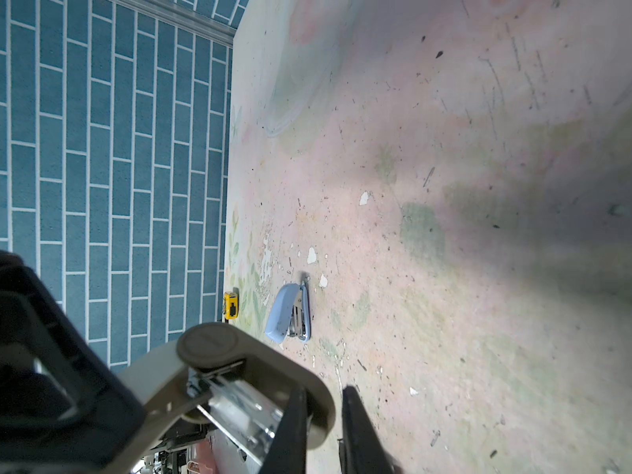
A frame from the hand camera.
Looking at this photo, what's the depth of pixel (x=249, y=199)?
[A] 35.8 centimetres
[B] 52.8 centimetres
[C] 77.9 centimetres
B
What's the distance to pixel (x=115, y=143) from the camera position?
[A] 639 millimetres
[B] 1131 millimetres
A
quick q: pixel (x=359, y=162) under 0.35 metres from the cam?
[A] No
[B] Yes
B
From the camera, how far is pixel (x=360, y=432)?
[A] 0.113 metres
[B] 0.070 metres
B
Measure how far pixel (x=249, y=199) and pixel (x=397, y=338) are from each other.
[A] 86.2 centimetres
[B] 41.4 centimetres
B
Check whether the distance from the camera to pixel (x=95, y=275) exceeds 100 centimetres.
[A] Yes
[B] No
B
